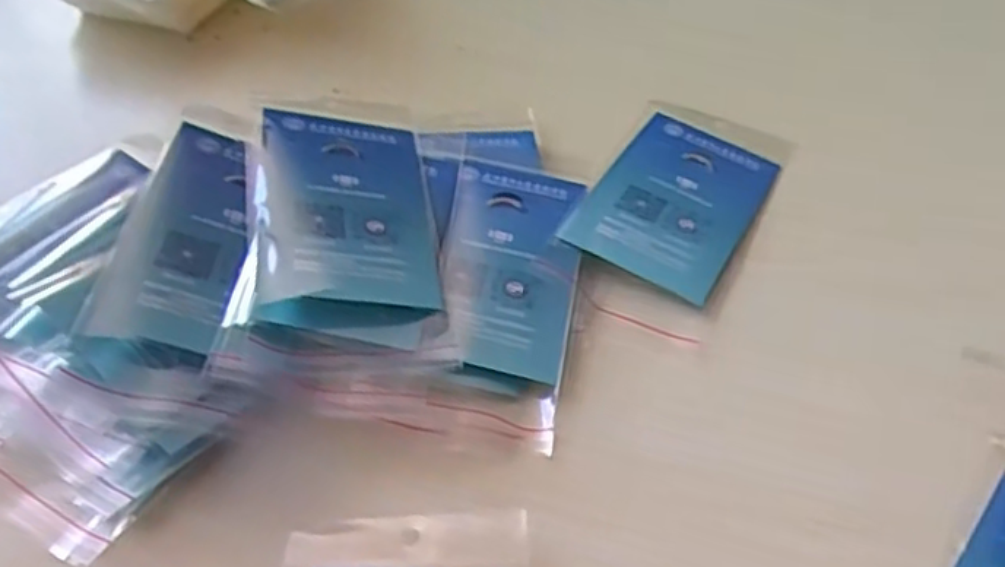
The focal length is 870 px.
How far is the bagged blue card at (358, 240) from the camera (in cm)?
43.2
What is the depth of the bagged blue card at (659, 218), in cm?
47.6
